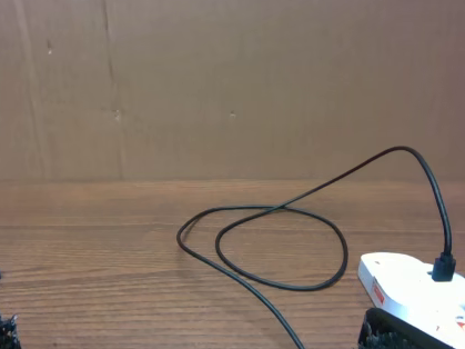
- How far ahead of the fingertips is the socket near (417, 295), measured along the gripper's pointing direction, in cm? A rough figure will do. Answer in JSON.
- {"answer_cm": 15}
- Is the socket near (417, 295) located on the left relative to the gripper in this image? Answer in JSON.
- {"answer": false}
